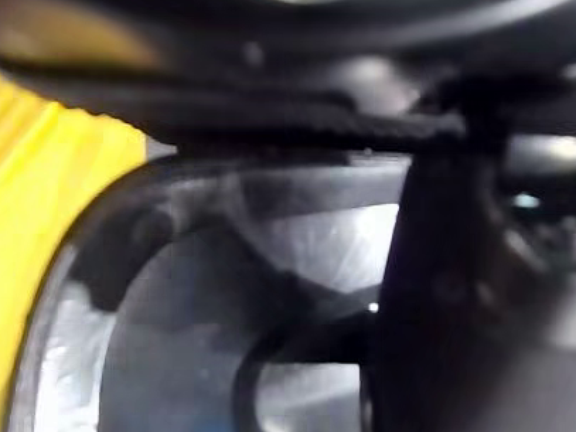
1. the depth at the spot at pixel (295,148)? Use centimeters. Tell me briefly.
I'd estimate 7.7 cm.
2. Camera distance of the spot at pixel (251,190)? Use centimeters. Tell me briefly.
I'd estimate 8.5 cm.
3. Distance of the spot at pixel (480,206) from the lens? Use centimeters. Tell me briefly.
Looks like 4.8 cm.
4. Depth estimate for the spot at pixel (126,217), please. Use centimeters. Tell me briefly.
Roughly 8.0 cm.
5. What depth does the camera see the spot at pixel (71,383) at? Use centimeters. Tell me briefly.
The spot at pixel (71,383) sits about 7.7 cm away.
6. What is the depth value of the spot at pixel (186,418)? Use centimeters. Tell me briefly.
Somewhere near 8.6 cm.
